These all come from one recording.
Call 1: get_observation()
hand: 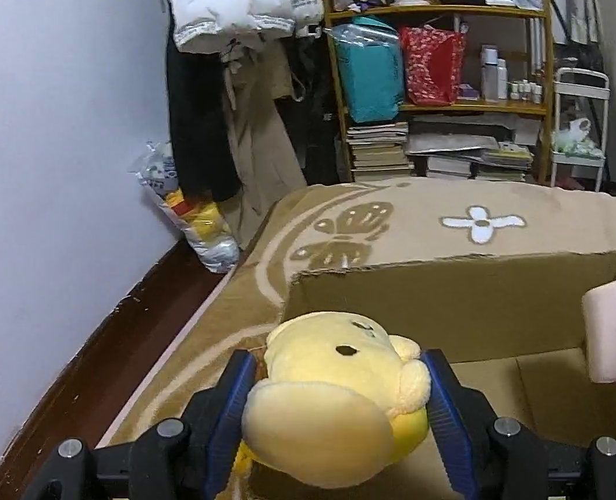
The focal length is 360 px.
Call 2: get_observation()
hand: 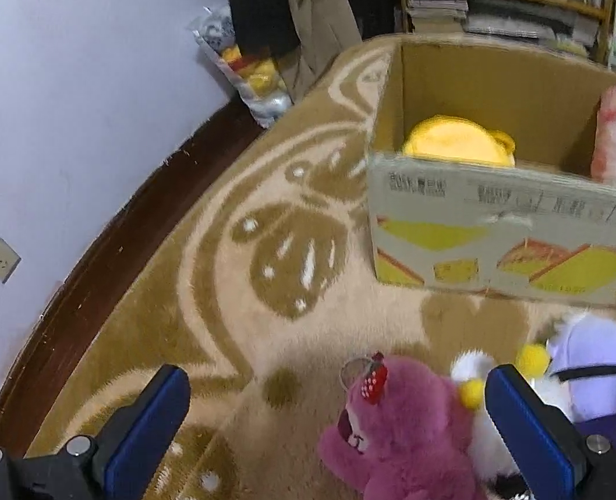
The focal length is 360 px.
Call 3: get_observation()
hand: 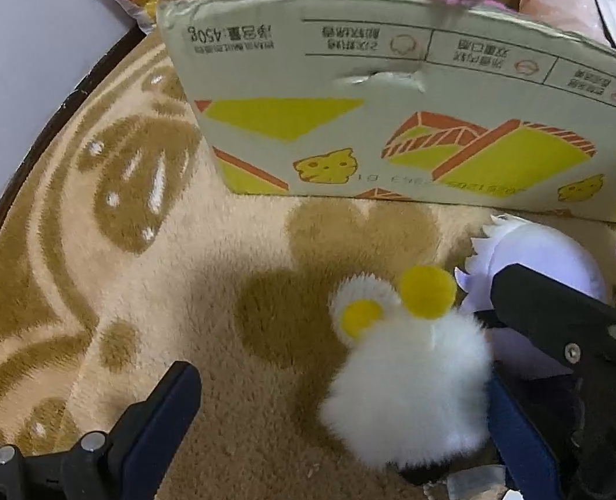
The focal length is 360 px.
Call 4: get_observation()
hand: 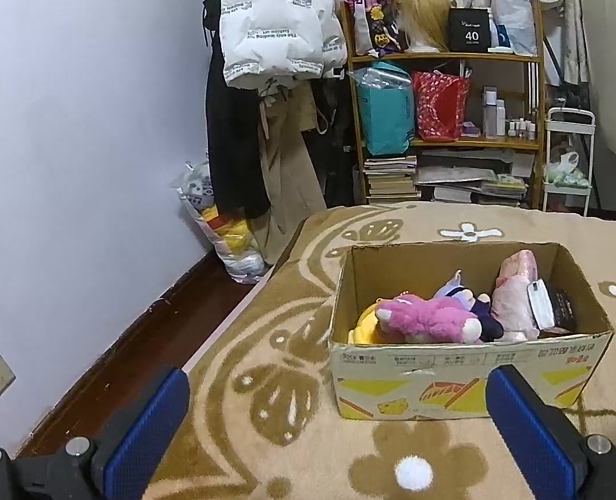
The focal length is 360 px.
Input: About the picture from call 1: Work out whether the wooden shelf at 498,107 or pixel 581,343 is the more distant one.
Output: the wooden shelf at 498,107
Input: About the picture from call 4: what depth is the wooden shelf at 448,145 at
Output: around 1.172 m
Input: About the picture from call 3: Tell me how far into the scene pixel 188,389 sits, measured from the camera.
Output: around 0.098 m
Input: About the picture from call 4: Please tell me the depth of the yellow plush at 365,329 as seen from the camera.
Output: around 0.344 m
